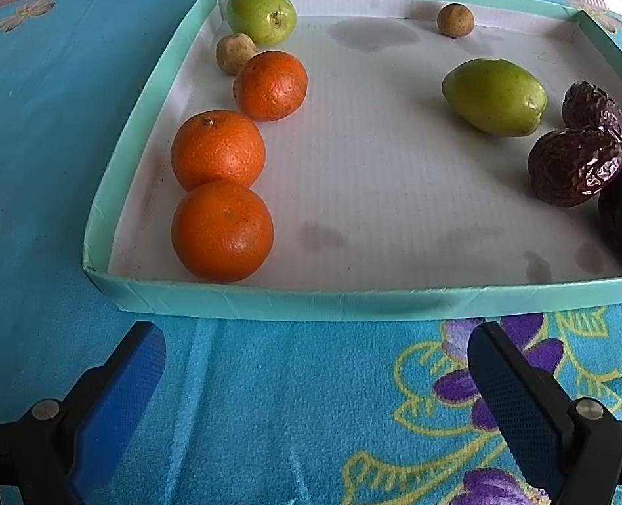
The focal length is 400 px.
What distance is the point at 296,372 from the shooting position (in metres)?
0.132

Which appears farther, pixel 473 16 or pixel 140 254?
pixel 473 16

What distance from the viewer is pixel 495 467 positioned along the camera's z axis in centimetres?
11.1

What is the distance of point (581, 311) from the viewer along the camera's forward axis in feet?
0.451

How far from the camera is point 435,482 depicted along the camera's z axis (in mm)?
110

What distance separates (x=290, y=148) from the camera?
0.594 ft

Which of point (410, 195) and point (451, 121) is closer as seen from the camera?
point (410, 195)

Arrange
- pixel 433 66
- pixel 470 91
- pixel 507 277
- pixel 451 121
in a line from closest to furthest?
pixel 507 277 → pixel 470 91 → pixel 451 121 → pixel 433 66

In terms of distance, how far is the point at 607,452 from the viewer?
54 millimetres

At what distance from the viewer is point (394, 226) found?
0.522 feet

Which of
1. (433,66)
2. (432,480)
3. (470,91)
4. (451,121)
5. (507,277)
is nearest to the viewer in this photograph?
(432,480)

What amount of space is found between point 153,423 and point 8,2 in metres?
0.605

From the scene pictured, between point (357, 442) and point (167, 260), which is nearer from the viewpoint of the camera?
point (357, 442)

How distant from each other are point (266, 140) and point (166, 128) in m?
0.052

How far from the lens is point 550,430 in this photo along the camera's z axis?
0.064m

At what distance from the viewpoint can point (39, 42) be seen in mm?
261

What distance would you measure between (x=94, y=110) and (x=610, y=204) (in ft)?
0.917

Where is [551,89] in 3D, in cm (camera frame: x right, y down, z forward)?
(15.3, -10.0, 20.6)

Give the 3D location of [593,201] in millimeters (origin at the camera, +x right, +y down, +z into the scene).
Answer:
(139, -22, 162)

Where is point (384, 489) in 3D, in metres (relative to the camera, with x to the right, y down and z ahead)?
(0.023, 0.076, 0.110)

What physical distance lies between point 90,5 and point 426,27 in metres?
0.309

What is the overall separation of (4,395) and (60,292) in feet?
0.174

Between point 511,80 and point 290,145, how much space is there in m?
0.109
